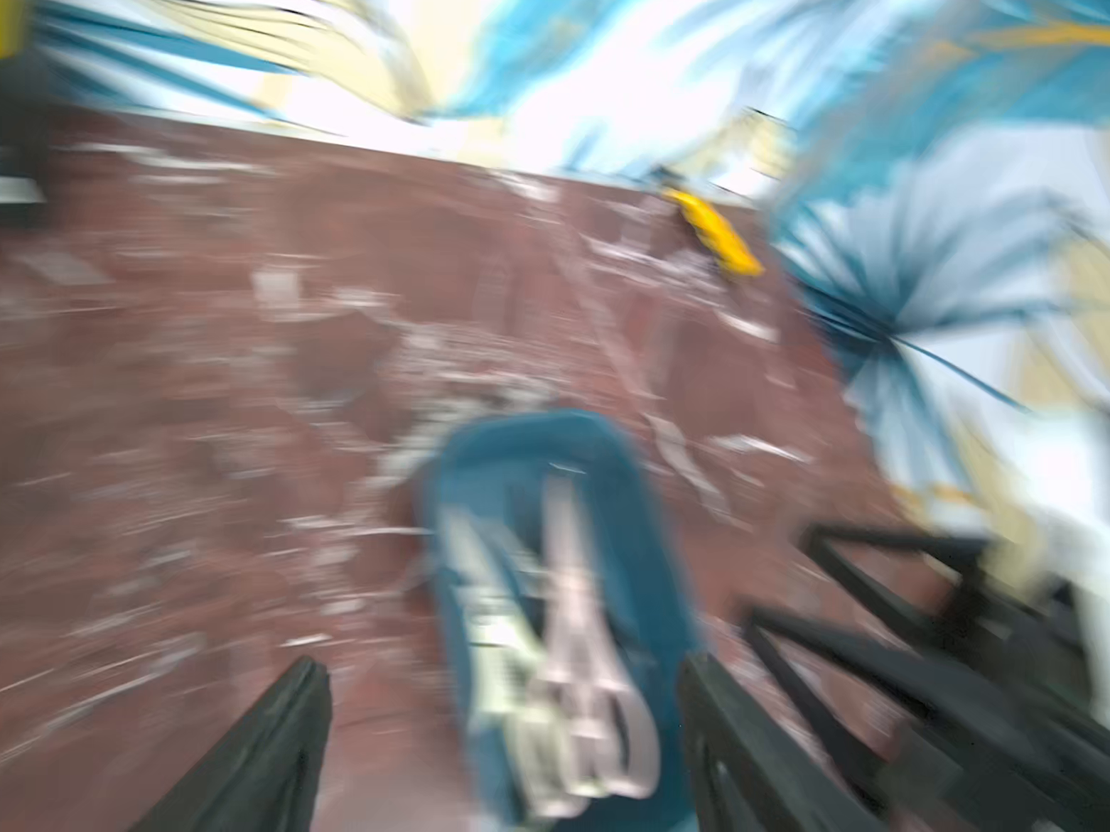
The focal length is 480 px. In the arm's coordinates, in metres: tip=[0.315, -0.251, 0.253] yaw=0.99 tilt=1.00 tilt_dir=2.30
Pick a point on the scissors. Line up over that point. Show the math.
Scissors: pixel (561, 697)
Where the gripper would land: (354, 670)
Gap right in the image ≈ 0.126 m
Gap up in the image ≈ -0.015 m
Image right, in the arm's axes = (cos(yaw), sin(yaw)) = (cos(0.99), sin(0.99)) = (0.549, 0.836)
Image up, in the arm's axes = (-sin(yaw), cos(yaw)) = (-0.836, 0.549)
Move = gap right × image right + gap up × image up = 0.126 × (0.549, 0.836) + (-0.015) × (-0.836, 0.549) = (0.082, 0.097) m
Goal = tip + move = (0.315, -0.251) + (0.082, 0.097) = (0.397, -0.154) m
Length of the move = √(0.082² + 0.097²) = 0.127 m
Already lined up (within 0.02 m)? 0.127 ≥ 0.02, so no
